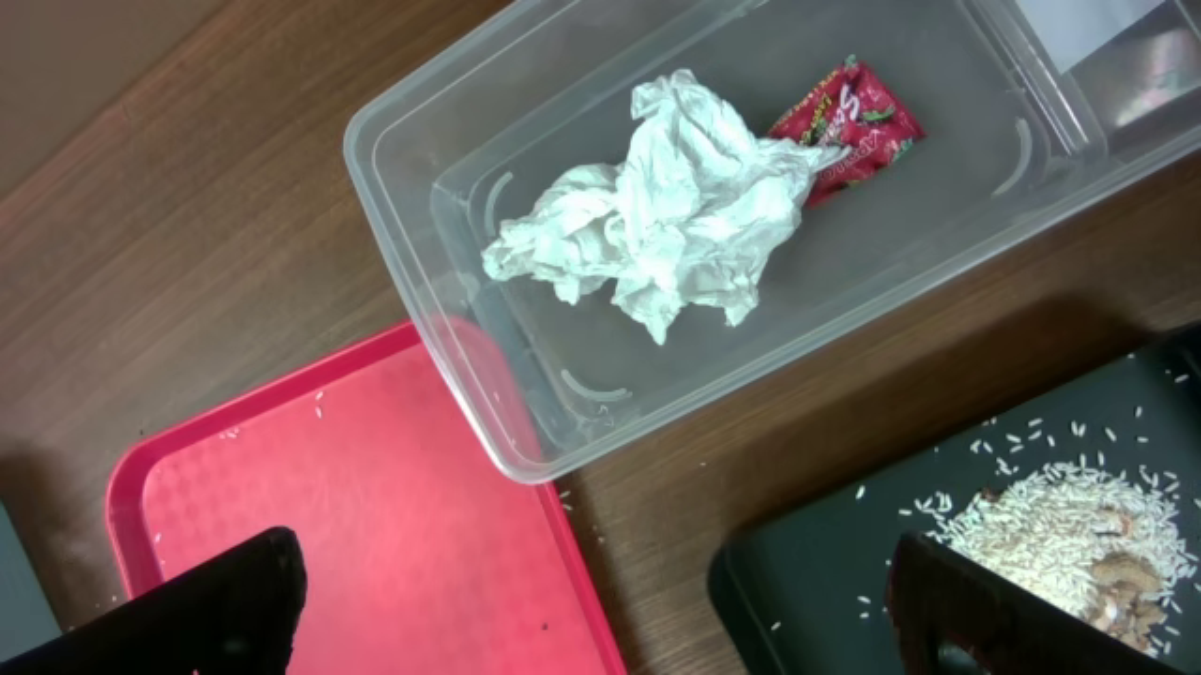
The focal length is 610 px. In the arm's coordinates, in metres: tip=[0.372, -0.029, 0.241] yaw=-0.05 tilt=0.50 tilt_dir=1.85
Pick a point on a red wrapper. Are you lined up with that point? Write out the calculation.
Red wrapper: pixel (852, 115)
Going straight down, the gripper lands at: (675, 417)
Gap right in the image ≈ 0.090 m
Gap up in the image ≈ 0.157 m
Image right, in the arm's axes = (cos(yaw), sin(yaw)) = (cos(-0.05), sin(-0.05)) = (0.999, -0.050)
Image up, in the arm's axes = (-sin(yaw), cos(yaw)) = (0.050, 0.999)
Move = gap right * image right + gap up * image up = 0.090 * (0.999, -0.050) + 0.157 * (0.050, 0.999) = (0.098, 0.152) m
Target = tip + move = (0.372, -0.029) + (0.098, 0.152) = (0.470, 0.123) m
Distance to move = sqrt(0.098^2 + 0.152^2) = 0.181 m
Lined up (within 0.02 m)? 0.181 >= 0.02, so no
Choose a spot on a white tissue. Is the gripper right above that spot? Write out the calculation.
White tissue: pixel (668, 222)
Going straight down, the gripper lands at: (675, 417)
Gap right in the image ≈ -0.001 m
Gap up in the image ≈ 0.101 m
Image right, in the arm's axes = (cos(yaw), sin(yaw)) = (cos(-0.05), sin(-0.05)) = (0.999, -0.050)
Image up, in the arm's axes = (-sin(yaw), cos(yaw)) = (0.050, 0.999)
Move = gap right * image right + gap up * image up = -0.001 * (0.999, -0.050) + 0.101 * (0.050, 0.999) = (0.004, 0.101) m
Target = tip + move = (0.372, -0.029) + (0.004, 0.101) = (0.376, 0.072) m
Distance to move = sqrt(0.004^2 + 0.101^2) = 0.101 m
Lined up (within 0.02 m)? 0.101 >= 0.02, so no
